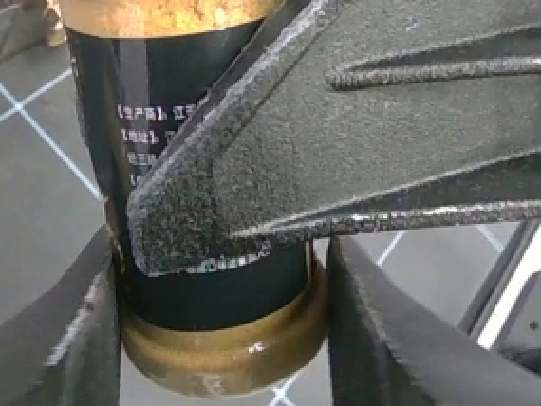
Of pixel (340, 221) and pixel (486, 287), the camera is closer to pixel (340, 221).
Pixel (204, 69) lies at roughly 10.1 centimetres from the camera.
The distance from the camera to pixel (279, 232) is 10.9 centimetres.
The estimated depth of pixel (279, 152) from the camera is 10.3 centimetres.
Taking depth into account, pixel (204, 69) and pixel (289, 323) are 4.8 centimetres apart.
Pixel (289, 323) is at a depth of 12.7 centimetres.
